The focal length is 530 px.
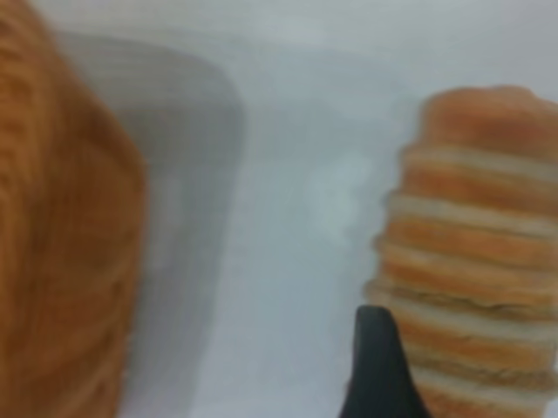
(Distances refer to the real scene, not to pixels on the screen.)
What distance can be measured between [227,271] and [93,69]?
109mm

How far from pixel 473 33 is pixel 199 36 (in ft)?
0.355

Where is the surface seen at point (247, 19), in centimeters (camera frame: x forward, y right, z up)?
(21.7, -1.1, 7.9)

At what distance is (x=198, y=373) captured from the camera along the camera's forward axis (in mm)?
219

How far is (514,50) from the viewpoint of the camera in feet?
0.616

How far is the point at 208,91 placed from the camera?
222 mm

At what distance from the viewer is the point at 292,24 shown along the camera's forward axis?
0.212 m

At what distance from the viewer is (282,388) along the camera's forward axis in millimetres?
212

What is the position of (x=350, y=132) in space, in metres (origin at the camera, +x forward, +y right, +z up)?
(0.204, 0.029, 0.031)

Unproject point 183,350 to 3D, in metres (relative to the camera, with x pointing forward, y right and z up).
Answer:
(0.221, -0.038, -0.057)

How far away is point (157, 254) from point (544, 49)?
167 millimetres

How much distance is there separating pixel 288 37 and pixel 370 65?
35 millimetres

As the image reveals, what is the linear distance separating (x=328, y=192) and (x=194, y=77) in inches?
2.97

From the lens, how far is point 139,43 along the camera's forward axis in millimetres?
232

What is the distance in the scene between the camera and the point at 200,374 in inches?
8.62

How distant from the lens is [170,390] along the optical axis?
0.223 metres

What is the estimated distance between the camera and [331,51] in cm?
20.7

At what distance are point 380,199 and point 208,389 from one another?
0.104 metres
